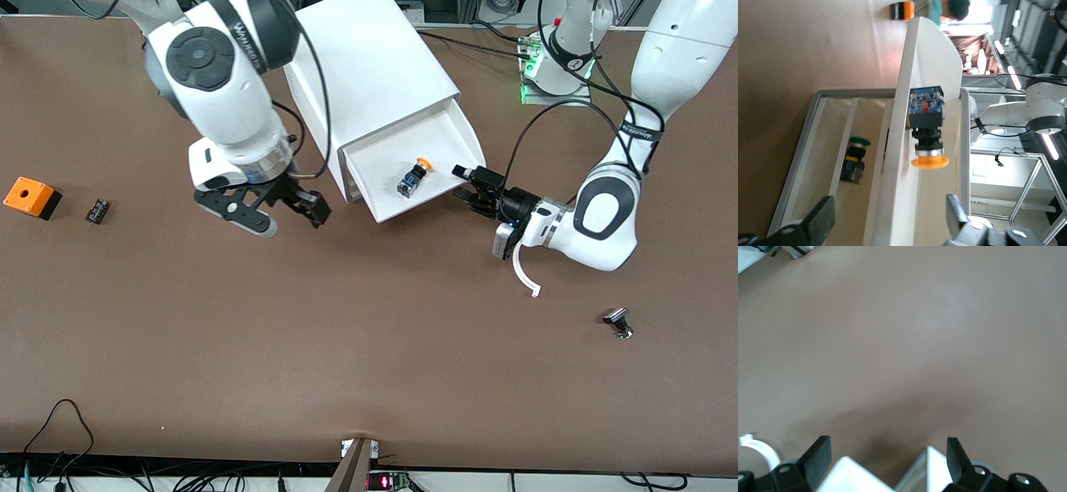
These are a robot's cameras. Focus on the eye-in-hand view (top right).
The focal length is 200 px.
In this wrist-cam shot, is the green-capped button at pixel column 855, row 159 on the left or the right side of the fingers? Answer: left
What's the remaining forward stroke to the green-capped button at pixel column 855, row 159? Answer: 16.5 cm
